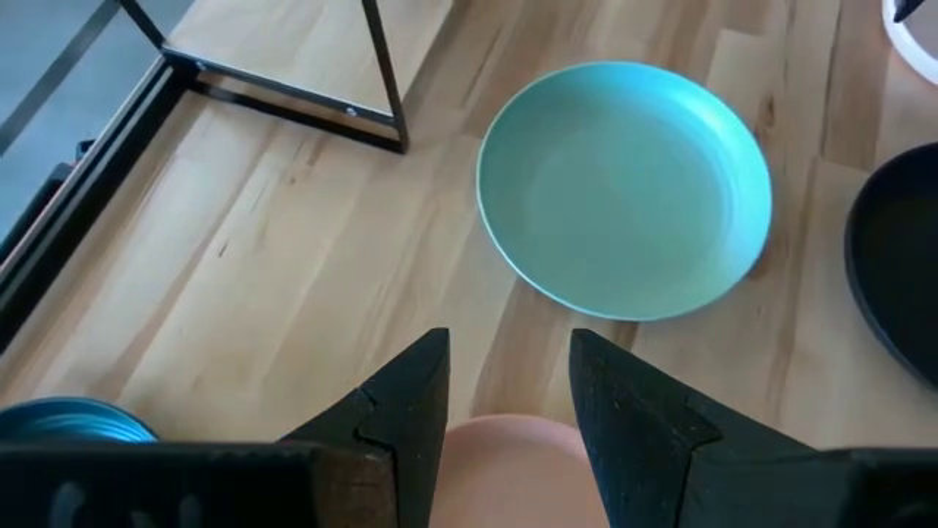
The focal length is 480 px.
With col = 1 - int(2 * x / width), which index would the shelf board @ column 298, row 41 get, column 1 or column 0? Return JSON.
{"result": "column 1"}
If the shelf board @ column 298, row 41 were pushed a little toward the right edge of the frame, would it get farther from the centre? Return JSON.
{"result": "no"}
